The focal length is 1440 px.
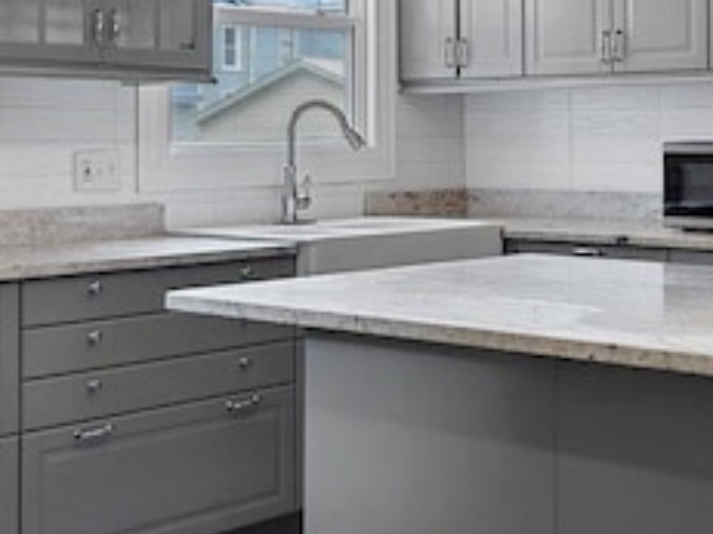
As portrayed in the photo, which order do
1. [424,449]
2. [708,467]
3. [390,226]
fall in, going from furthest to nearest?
[390,226] → [424,449] → [708,467]

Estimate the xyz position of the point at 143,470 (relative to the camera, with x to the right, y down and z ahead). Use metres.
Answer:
(-0.58, 0.56, 4.10)

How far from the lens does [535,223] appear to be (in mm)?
5204

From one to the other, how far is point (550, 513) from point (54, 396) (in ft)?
5.76

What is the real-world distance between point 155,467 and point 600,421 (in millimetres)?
1944

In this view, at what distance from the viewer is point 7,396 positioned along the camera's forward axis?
3.81 metres

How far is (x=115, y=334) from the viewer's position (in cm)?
401

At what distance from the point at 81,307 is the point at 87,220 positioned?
0.80 meters

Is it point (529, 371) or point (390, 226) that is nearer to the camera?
point (529, 371)

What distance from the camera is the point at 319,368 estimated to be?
294 cm

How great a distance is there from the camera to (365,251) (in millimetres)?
4540

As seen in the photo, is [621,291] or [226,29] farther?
[226,29]

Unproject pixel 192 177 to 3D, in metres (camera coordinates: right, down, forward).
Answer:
(-0.56, -0.31, 5.02)

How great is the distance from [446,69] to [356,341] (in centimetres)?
284

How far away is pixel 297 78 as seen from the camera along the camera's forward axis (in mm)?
5448

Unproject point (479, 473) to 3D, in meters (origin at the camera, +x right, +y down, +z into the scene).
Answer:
(0.23, 0.38, 2.66)

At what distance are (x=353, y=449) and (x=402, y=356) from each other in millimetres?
237

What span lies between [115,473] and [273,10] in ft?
6.49

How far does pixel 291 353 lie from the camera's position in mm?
4452

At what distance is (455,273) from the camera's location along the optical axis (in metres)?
3.17

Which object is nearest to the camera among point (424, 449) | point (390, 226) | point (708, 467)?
point (708, 467)

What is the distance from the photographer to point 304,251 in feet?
14.5
